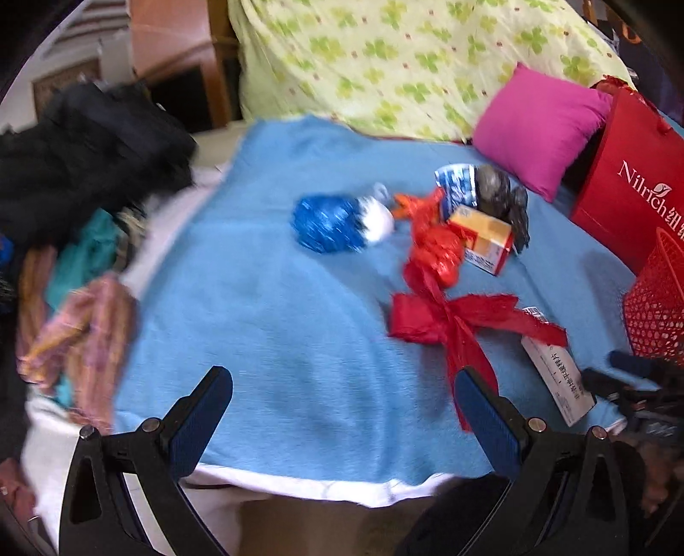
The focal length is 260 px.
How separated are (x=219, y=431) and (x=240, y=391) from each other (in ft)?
0.15

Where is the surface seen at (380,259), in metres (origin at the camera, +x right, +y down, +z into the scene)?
(0.046, -0.041, 0.307)

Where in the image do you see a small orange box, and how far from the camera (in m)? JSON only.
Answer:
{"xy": [485, 237], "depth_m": 0.258}

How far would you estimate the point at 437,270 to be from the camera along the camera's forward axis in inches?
10.02

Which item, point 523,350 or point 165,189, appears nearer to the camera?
point 523,350

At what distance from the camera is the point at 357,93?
709mm

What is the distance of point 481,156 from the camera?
0.59 meters

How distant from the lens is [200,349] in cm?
24.6

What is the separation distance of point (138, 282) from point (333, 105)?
2.568 ft

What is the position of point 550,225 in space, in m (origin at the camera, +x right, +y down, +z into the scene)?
(0.384, -0.126, 0.357)

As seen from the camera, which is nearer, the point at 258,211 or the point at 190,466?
the point at 190,466

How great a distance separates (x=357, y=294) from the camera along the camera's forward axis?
27.0 centimetres

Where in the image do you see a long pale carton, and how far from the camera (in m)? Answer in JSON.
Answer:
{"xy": [555, 376], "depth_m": 0.170}

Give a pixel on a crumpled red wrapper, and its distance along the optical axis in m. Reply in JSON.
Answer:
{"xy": [436, 248], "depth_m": 0.262}

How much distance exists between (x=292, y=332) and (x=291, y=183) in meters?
0.34

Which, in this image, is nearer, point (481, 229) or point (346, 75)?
point (481, 229)

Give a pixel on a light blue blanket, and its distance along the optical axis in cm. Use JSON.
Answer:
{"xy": [265, 299], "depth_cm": 27.6}

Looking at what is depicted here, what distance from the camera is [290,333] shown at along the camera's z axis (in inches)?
9.77

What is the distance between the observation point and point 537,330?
7.58 inches

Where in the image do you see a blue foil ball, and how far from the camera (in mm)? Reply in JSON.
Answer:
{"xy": [327, 224], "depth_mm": 293}

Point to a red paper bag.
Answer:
(628, 192)

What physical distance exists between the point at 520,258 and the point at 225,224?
0.44 m

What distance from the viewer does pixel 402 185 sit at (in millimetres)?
438
